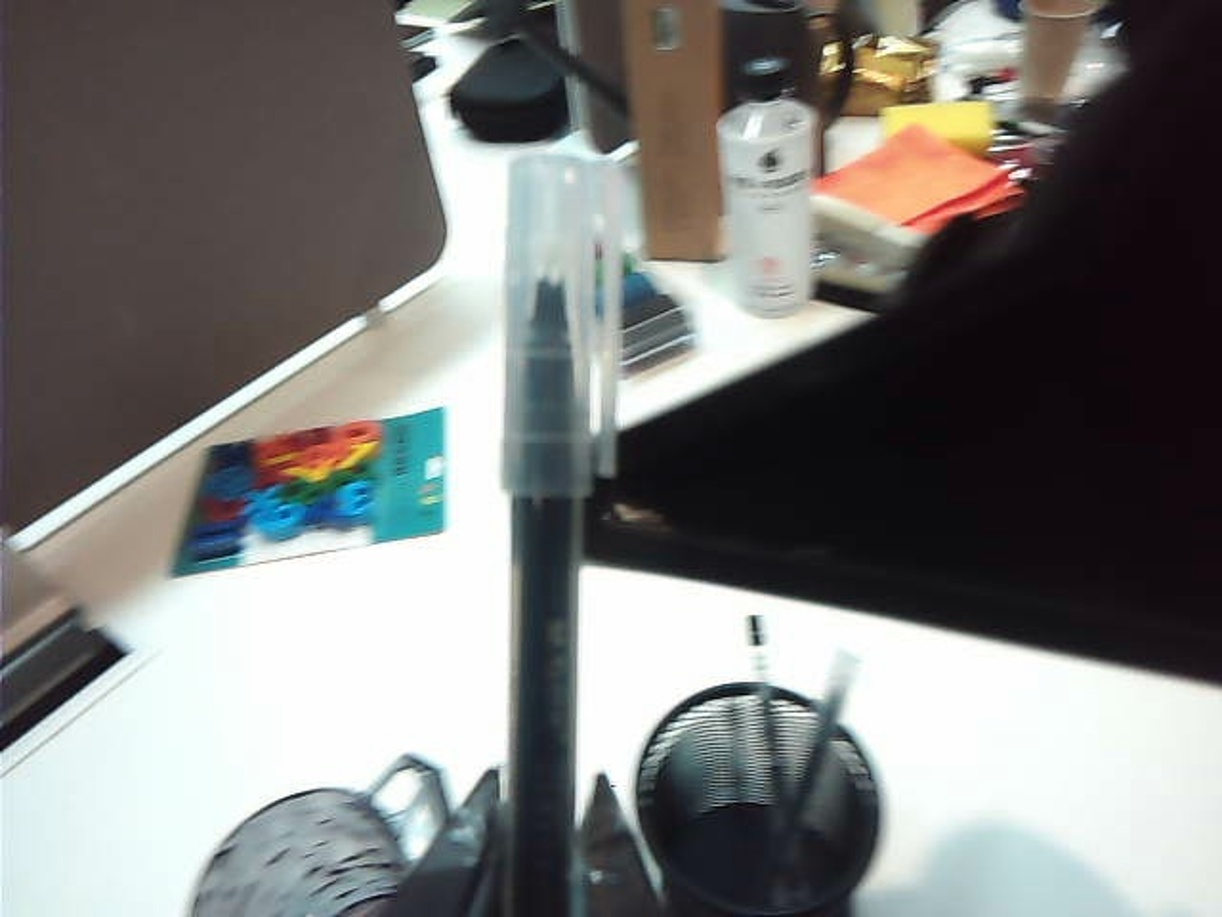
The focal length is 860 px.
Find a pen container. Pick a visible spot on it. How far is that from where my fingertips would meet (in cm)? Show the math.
Where the fingertips would meet: at (542, 808), depth ≈ 9.5 cm
Pen container: at (711, 801), depth ≈ 40.4 cm
Ahead = object depth − fingertip depth = 40.4 − 9.5 = 30.9 cm
Right of the fingertips ≈ 4.8 cm
Down from the fingertips ≈ 12.0 cm
Distance = √(ahead² + right² + down²) = √(30.9² + 4.8² + 12.0²) = 33.5 cm
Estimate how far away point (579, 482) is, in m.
0.091
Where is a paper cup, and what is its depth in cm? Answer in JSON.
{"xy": [1051, 77], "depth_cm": 95.1}
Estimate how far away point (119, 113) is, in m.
0.523
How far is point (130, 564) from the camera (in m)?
0.569
